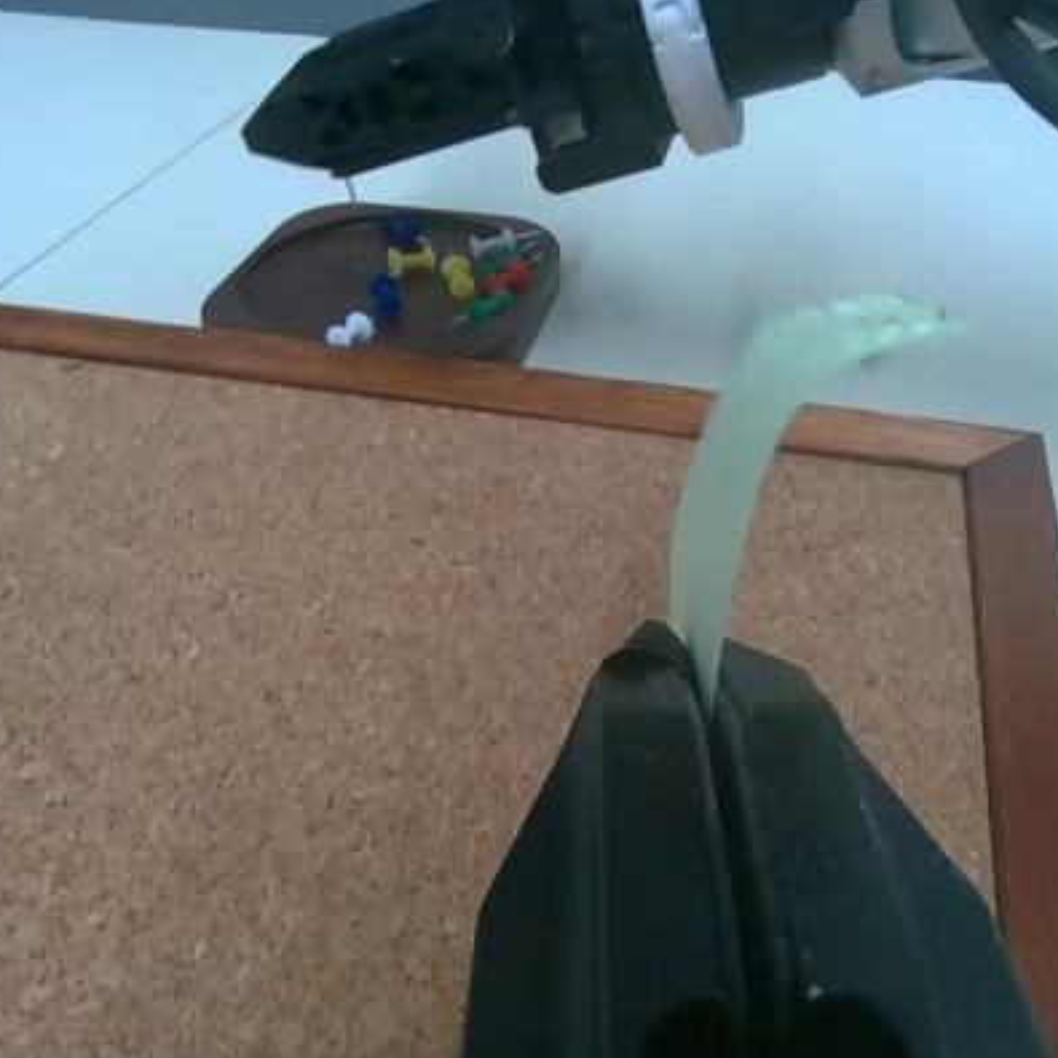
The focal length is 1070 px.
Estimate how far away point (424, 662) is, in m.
0.182
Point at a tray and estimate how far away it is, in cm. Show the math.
Location: (282, 298)
Opposite edges: (241, 263), (556, 294)
Size in the image = √((556 - 241)² + (294 - 263)²) = 317 px
Physical size ≈ 9.1 cm
Depth = focal length · physical size / size in the image = 1070 · 9.1 / 317 = 30.7 cm
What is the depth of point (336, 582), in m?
0.198
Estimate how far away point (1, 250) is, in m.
0.329
